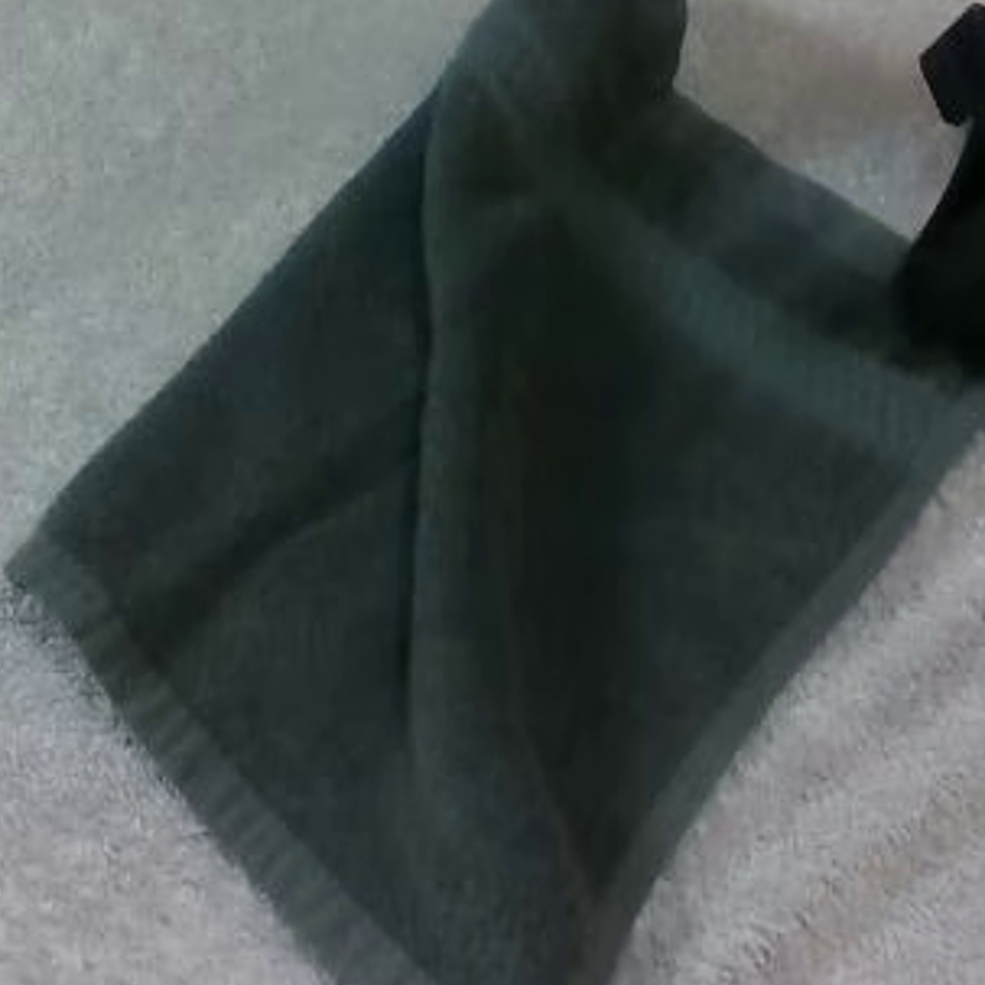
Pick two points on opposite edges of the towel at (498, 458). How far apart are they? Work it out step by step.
True size: about 17.3 cm
Edge pixels: (277, 264), (768, 694)
Apparent size = sqrt((768 - 277)^2 + (694 - 264)^2) = 653 px
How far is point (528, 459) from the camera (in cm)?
49.2
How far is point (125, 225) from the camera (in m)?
0.56
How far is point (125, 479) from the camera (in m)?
0.50
